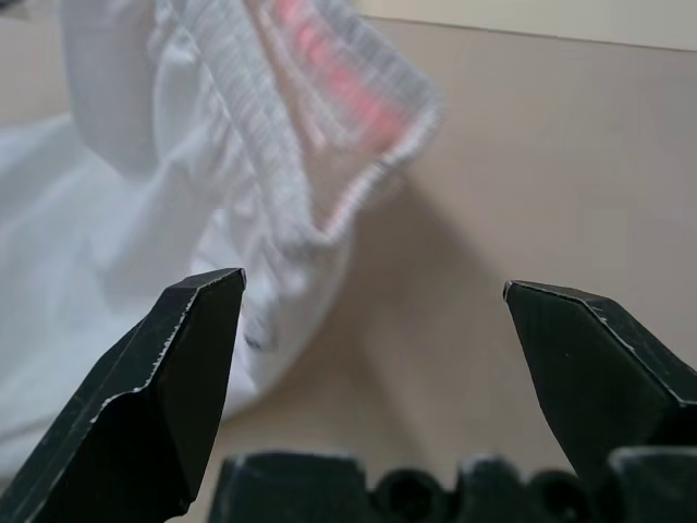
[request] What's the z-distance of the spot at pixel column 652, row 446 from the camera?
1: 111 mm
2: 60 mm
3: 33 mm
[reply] 2
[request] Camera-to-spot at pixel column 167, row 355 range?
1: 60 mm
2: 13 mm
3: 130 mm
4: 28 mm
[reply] 1
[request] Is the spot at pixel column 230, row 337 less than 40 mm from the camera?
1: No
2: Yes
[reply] 1
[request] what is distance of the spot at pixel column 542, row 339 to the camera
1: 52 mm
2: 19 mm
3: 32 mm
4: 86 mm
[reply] 4
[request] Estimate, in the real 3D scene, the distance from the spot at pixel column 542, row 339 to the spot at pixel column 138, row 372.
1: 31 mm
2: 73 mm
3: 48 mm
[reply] 2
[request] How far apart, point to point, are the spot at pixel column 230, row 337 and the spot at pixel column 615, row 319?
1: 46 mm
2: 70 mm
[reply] 2
